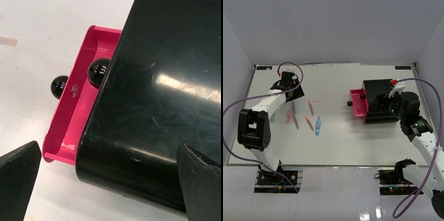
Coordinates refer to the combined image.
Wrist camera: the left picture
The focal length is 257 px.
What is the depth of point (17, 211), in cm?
11.9
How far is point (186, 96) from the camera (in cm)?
18.8
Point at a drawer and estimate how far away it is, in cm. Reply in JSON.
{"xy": [76, 107], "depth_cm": 31.3}
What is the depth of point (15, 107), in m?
0.421
